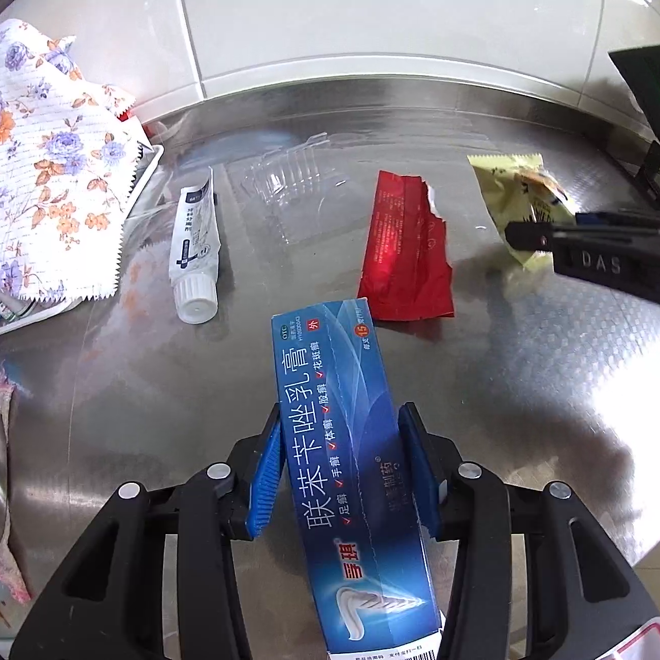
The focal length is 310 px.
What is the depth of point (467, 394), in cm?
14.6
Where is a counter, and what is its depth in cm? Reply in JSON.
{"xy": [525, 386], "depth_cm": 14.6}
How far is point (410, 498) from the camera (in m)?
0.085
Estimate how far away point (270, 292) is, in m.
0.182
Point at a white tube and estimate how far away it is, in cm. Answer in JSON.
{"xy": [195, 249], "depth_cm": 19.2}
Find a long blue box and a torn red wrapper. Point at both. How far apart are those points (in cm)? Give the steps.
Long blue box: at (348, 467), depth ~ 9.2 cm
Torn red wrapper: at (406, 259), depth ~ 17.9 cm
Offset across the image ~ 9.3 cm
Depth offset = 17.9 - 9.2 = 8.7 cm
Distance = sqrt(offset across the image**2 + depth offset**2) = sqrt(9.3**2 + 8.7**2) = 12.7 cm
